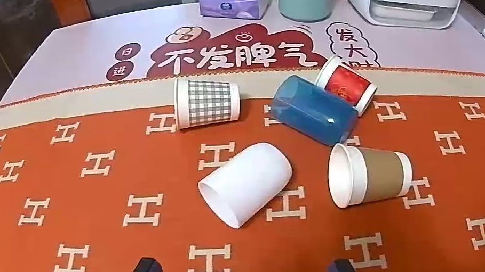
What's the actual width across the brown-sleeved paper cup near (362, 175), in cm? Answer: 6 centimeters
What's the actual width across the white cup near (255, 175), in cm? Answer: 6 centimeters
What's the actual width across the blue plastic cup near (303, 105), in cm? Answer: 6 centimeters
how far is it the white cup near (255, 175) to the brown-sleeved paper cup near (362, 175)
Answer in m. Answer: 0.12 meters
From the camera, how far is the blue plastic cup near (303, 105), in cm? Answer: 42 centimeters
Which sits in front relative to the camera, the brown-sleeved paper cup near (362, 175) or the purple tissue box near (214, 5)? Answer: The brown-sleeved paper cup
